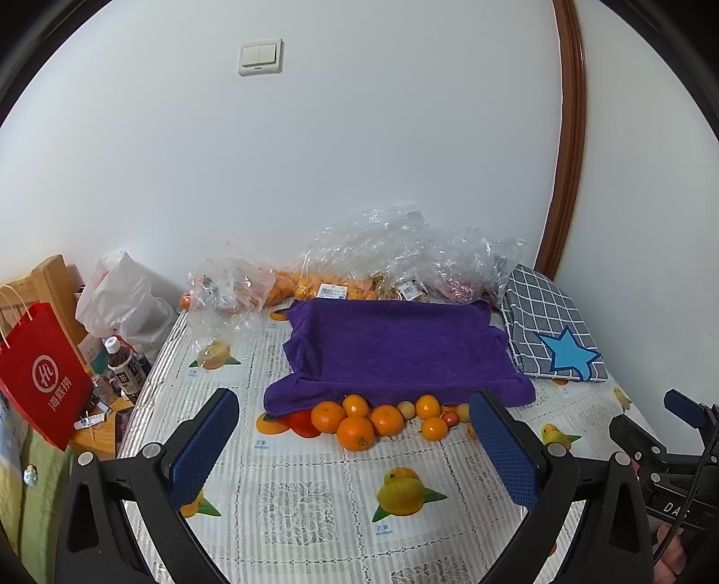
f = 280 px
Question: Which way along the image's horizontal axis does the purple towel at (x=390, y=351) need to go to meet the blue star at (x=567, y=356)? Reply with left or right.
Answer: Right.

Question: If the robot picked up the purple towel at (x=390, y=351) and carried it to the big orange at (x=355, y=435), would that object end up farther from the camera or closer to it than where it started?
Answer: Closer.

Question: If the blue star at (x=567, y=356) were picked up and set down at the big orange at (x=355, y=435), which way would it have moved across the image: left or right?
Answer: Left.

